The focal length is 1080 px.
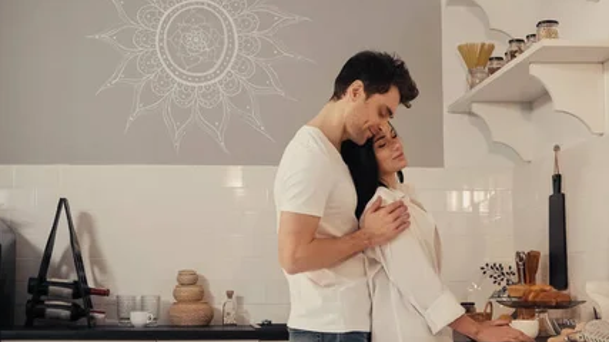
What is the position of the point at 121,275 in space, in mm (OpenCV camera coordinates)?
(-788, 453, 4665)

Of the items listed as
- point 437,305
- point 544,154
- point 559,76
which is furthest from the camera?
point 544,154

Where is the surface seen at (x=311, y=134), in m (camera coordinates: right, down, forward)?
(0.02, -0.09, 2.77)

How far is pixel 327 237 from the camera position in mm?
2787

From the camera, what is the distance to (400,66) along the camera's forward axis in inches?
113

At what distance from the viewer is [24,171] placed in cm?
468

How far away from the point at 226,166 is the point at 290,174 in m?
2.06

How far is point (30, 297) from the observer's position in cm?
464

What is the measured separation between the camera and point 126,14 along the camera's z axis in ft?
15.8

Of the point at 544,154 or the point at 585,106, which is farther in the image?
the point at 544,154

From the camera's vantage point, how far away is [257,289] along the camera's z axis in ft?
15.4

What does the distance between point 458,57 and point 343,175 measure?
2.24 metres

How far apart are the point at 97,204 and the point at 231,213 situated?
0.58 metres

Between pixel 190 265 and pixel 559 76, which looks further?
pixel 190 265

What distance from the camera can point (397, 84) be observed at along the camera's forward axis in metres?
2.84

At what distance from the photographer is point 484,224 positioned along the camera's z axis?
4818mm

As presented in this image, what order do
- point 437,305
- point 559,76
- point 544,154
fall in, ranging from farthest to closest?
point 544,154 → point 559,76 → point 437,305

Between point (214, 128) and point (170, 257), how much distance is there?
0.60 metres

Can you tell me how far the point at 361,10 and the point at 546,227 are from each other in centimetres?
129

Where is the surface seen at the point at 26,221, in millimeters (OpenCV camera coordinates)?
(-1206, 220, 4669)

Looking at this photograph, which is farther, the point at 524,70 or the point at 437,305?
the point at 524,70

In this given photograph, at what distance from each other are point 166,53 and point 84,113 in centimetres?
45

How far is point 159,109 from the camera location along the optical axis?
4.76m
